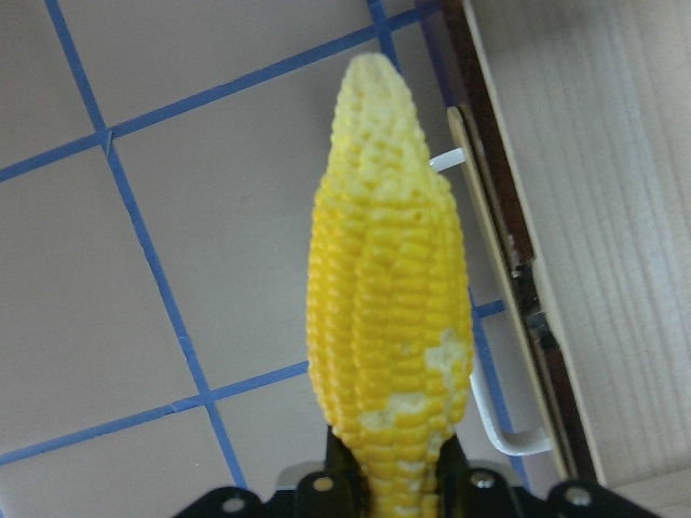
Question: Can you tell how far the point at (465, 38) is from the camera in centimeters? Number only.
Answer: 20.9

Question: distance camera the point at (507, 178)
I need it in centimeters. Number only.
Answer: 22.1

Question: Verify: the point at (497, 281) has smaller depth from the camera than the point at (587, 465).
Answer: no

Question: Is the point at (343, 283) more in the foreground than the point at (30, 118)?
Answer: yes

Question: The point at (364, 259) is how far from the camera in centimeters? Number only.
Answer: 11.6

